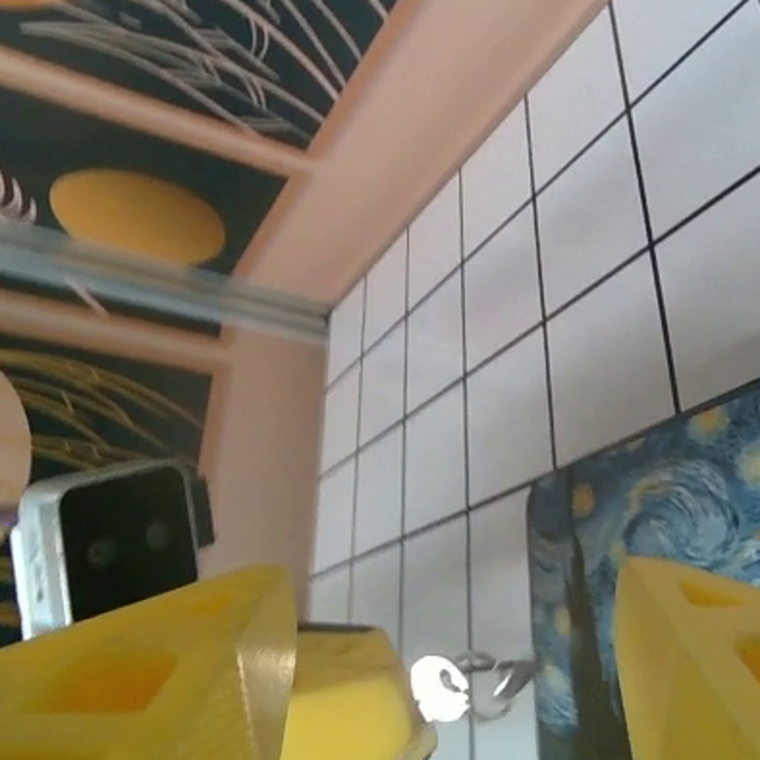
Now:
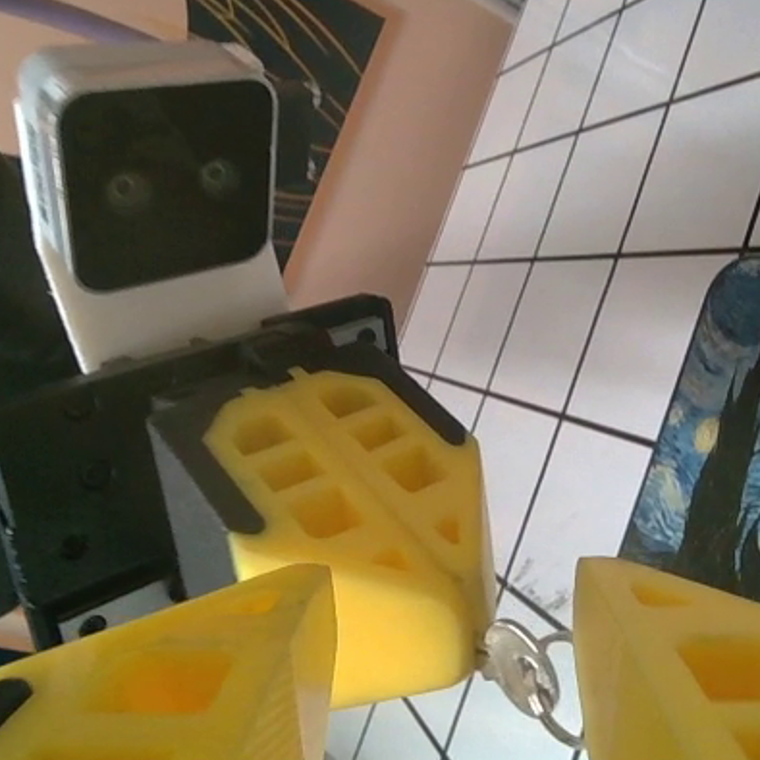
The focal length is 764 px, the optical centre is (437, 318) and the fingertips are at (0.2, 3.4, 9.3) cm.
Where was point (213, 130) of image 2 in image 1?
[148, 503]
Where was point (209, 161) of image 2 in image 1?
[149, 525]
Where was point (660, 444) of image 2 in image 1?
[536, 646]
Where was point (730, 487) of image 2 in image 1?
[590, 653]
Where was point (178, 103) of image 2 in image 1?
[124, 488]
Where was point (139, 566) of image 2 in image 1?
out of view
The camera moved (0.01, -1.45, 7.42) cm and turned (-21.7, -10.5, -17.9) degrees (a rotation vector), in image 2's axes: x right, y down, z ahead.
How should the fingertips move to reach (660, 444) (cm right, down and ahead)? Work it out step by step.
Match in image 1: (536, 646)
Lens distortion: small
With the camera's turn undone = (536, 646) rotated by (21.7, 10.5, 17.9) degrees = (609, 381)
Parallax in y = 381 − 444 = -63 px
Pixels from centre = 381 − 318 = 63 px
Depth = (focal length × move down − pixels from centre × move ahead) / parallax = (764 × (-1.45) − 63 × 7.42) / (-63) = (-1107.8 − 467.46) / (-63) = -1575.26 / (-63) = 25.0 cm
Right of the camera = (x − centre x) × depth / focal length = (660 − 437) × 25.0 / 764 = 7.3 cm
Down from the camera = (y − centre y) × depth / focal length = (444 − 318) × 25.0 / 764 = 4.1 cm
Offset = (right, down, depth) − fingertips = (7.3, 4.1, 25.0) − (0.2, 3.4, 9.3) = (7.1, 0.7, 15.7) cm
Would the fingertips close on that exact spot? no
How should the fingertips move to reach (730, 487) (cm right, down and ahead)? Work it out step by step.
Match in image 1: (590, 653)
Lens distortion: small
With the camera's turn undone = (590, 653) rotated by (21.7, 10.5, 17.9) degrees = (656, 404)
Parallax in y = 404 − 487 = -83 px
Pixels from centre = 404 − 318 = 86 px
Depth = (focal length × move down − pixels from centre × move ahead) / parallax = (764 × (-1.45) − 86 × 7.42) / (-83) = (-1107.8 − 638.12) / (-83) = -1745.92 / (-83) = 21.0 cm
Right of the camera = (x − centre x) × depth / focal length = (730 − 437) × 21.0 / 764 = 8.1 cm
Down from the camera = (y − centre y) × depth / focal length = (487 − 318) × 21.0 / 764 = 4.6 cm
Offset = (right, down, depth) − fingertips = (8.1, 4.6, 21.0) − (0.2, 3.4, 9.3) = (7.9, 1.2, 11.7) cm
Would the fingertips close on that exact spot? no
